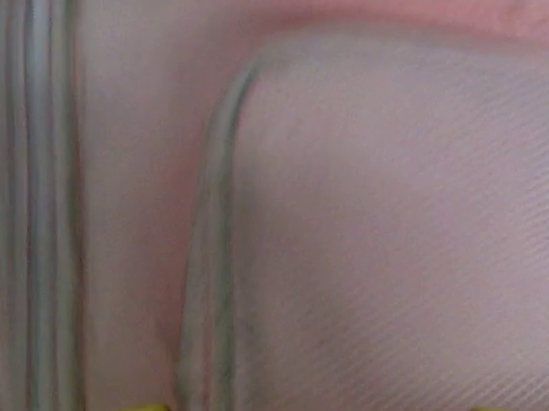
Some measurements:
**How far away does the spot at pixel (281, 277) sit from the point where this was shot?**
The spot at pixel (281, 277) sits about 4.1 inches away.

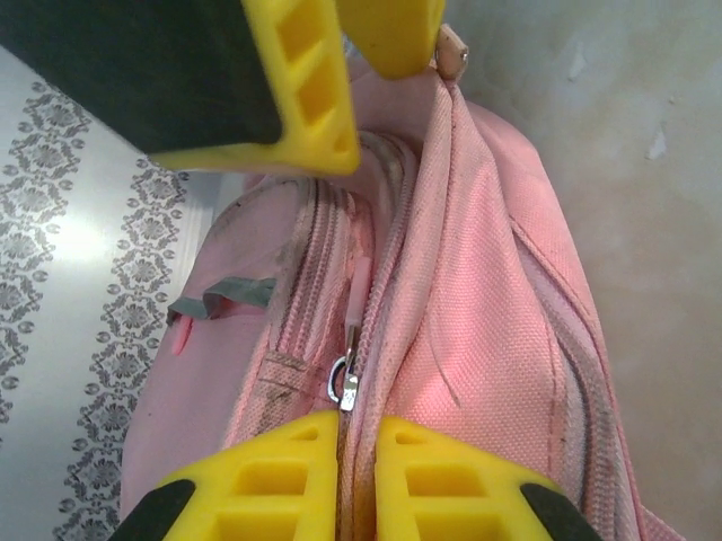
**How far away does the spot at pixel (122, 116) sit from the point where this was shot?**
The spot at pixel (122, 116) sits about 3.0 inches away.

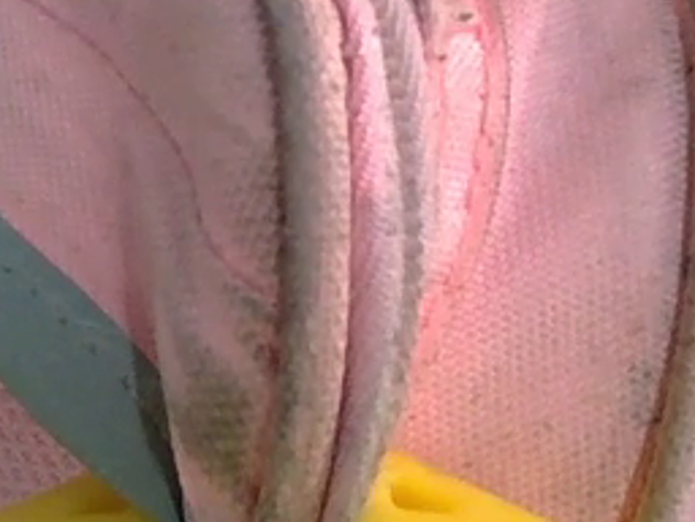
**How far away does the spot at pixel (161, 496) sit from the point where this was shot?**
The spot at pixel (161, 496) sits about 3.2 inches away.

